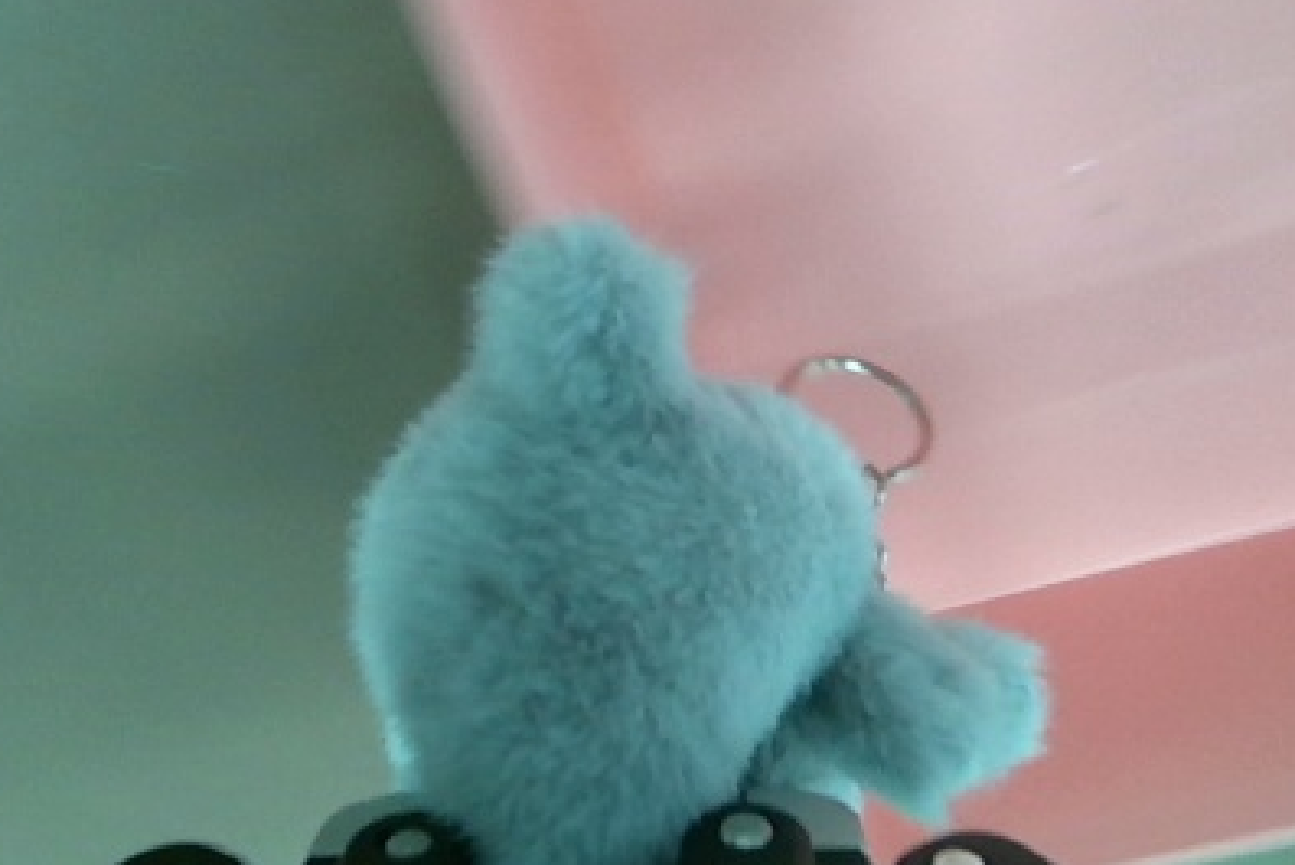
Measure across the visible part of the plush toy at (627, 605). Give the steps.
Real span ≈ 6.0 cm
Opposite edges: (398, 781), (843, 440)
Apparent span = sqrt((843 - 398)^2 + (781 - 440)^2) = 561 px
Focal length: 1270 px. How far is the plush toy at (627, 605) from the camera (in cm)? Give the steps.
Depth = focal length * real span / apparent span = 1270 * 6.0 / 561 = 13.6 cm
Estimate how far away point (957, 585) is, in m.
0.410
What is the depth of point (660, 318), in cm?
14.2
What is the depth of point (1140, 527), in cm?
40.0
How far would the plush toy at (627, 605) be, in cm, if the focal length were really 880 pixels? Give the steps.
Depth = focal length * real span / apparent span = 880 * 6.0 / 561 = 9.4 cm
